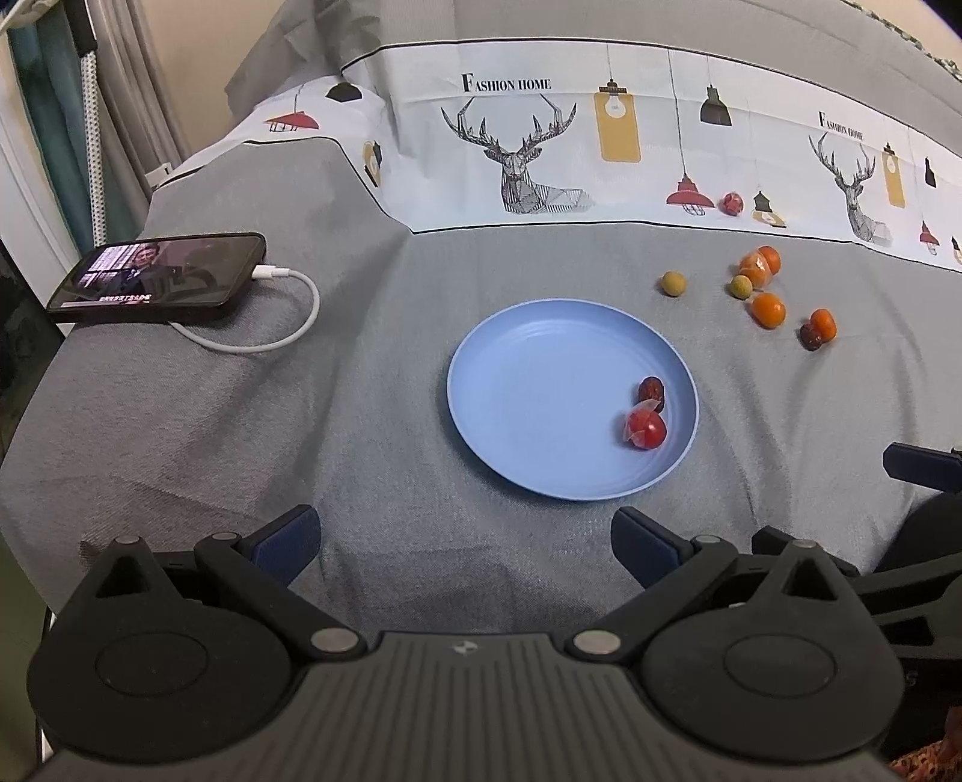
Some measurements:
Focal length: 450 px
When the wrist drifts right in the image from above the phone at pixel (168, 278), is it going away from or toward the red fruit at pixel (646, 430)? toward
If the red fruit at pixel (646, 430) stays put and the phone is nudged so they separate, which way is the phone nudged, right or left, as the camera sees it? left
